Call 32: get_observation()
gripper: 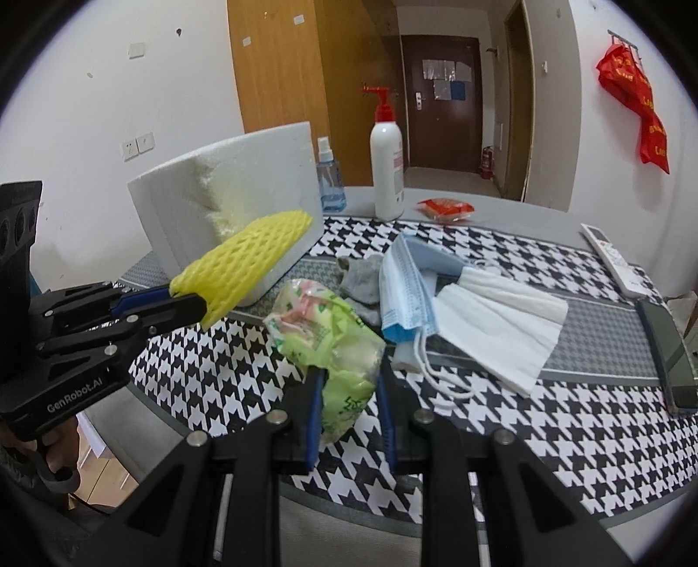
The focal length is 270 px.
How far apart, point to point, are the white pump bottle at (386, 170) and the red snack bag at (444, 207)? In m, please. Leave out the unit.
0.101
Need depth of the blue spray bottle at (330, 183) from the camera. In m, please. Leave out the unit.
0.411
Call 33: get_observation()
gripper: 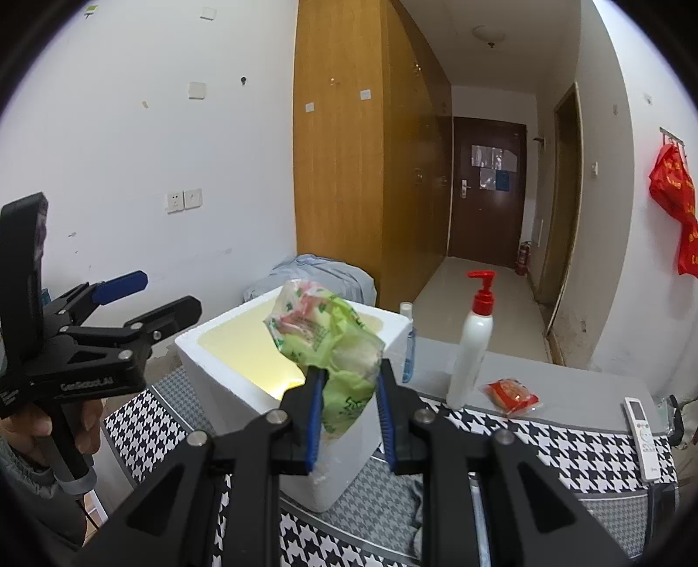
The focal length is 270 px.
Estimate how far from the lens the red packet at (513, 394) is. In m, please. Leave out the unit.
0.324
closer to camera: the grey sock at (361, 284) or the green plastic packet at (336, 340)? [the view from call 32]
green plastic packet
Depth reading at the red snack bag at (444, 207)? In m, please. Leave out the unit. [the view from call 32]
0.360
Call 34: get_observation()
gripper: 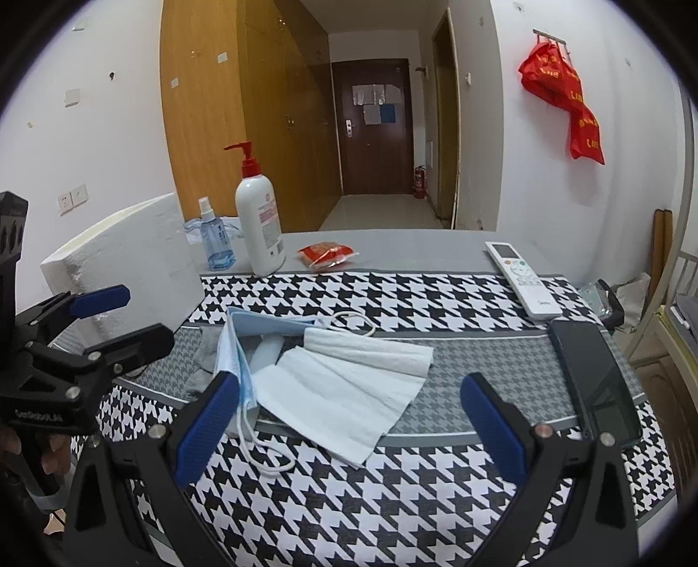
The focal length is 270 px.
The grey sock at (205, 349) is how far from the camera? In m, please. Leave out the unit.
0.233
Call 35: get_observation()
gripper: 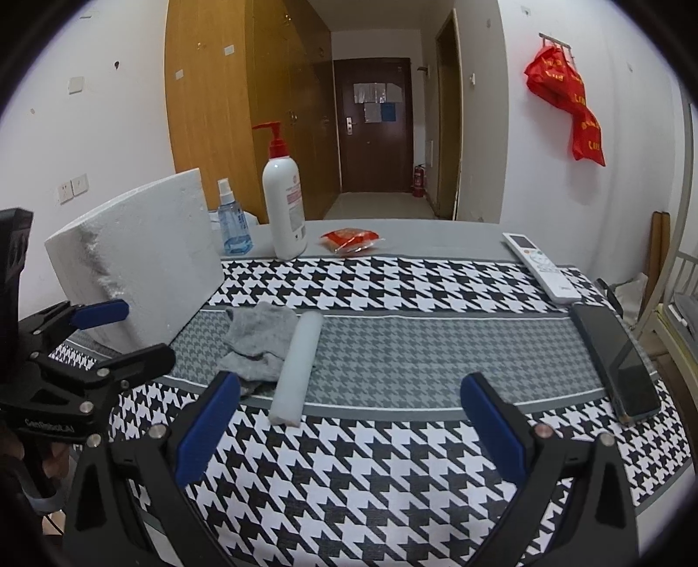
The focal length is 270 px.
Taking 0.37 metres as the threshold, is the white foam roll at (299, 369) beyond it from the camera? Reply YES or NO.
NO.
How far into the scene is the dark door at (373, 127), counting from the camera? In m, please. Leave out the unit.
3.111
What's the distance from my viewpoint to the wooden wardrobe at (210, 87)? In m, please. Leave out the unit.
0.974
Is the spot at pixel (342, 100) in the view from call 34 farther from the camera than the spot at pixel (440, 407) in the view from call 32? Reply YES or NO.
YES.
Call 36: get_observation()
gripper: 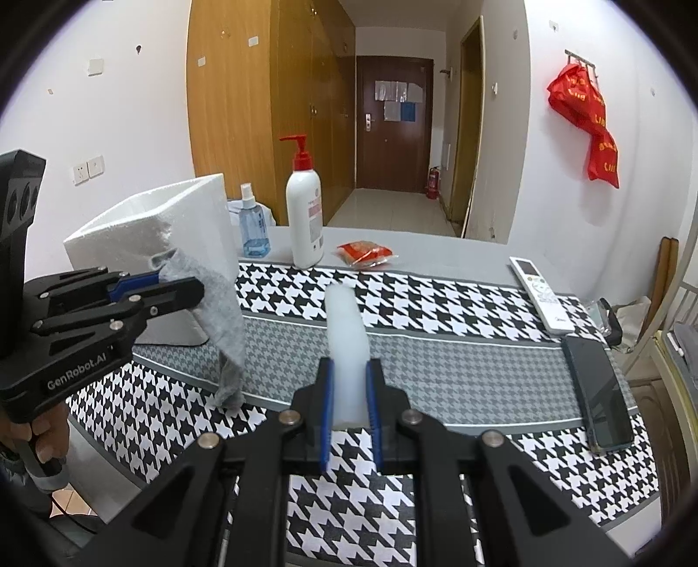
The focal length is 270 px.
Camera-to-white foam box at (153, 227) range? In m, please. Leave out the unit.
0.183
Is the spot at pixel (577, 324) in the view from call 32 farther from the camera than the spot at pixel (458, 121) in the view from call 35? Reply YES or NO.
NO.
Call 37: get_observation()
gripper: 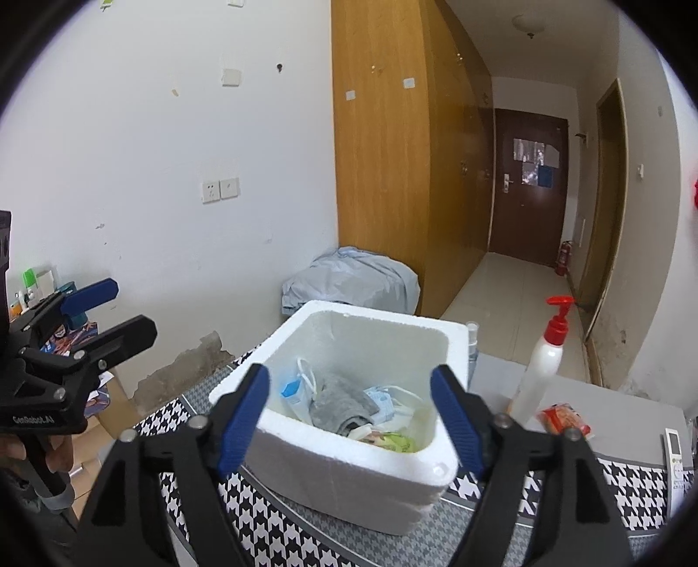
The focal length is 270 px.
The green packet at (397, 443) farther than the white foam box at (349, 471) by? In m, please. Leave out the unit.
0.110
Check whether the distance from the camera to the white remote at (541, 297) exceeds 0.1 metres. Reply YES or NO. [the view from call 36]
YES.
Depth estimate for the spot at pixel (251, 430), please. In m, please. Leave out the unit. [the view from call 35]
0.167
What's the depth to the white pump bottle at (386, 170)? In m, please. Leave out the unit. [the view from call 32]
0.335
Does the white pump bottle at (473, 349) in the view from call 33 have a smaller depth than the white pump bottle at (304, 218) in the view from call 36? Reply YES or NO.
YES.
